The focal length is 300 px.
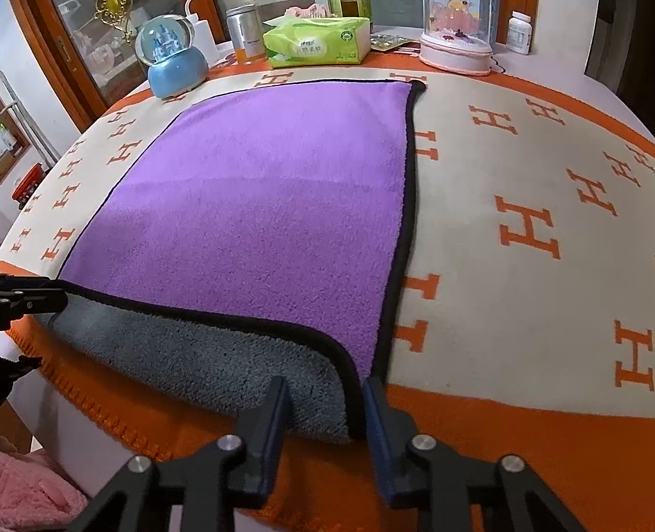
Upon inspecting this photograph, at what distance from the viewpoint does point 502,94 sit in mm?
289

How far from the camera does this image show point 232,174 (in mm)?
225

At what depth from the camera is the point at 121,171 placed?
288 mm

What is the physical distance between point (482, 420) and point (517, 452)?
0.087 ft

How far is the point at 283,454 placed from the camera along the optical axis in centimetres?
11.7

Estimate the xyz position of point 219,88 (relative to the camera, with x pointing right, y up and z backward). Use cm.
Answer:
(-15.6, 26.8, -37.2)

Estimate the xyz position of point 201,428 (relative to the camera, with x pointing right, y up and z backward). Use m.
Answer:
(-0.064, -0.080, -0.126)

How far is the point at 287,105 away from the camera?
280mm

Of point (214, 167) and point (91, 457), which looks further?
point (214, 167)

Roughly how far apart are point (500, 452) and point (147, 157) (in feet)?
1.280

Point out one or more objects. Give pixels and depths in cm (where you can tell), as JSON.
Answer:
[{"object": "orange-and-cream H-pattern cloth", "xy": [546, 243], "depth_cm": 16.4}, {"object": "pill bottle", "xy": [520, 32]}, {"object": "green tissue pack", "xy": [319, 41]}, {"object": "blue snow globe", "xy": [176, 61]}, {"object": "pink-based globe", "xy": [457, 21]}]

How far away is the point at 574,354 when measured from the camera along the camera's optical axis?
122mm

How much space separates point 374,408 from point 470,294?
9.1 cm

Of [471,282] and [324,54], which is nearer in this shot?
[471,282]

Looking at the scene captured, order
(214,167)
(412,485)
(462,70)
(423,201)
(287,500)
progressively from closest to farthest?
(412,485)
(287,500)
(423,201)
(214,167)
(462,70)

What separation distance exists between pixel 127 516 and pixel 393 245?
0.169 meters

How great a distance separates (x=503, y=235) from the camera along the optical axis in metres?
0.170

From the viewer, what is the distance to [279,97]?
0.296 meters
